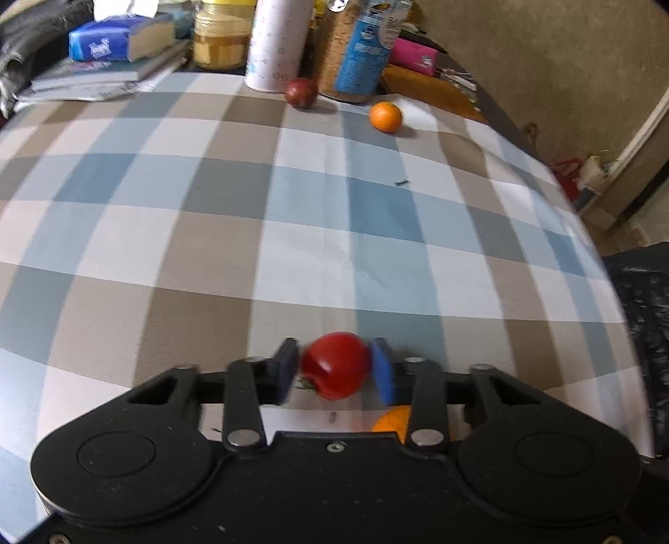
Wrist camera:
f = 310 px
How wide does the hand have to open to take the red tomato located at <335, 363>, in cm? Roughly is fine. 3 cm
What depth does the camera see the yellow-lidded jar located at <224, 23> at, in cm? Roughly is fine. 28 cm
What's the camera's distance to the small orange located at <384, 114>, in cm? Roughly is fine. 31 cm
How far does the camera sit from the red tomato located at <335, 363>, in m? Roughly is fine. 0.14 m
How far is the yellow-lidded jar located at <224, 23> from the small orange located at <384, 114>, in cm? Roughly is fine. 24 cm
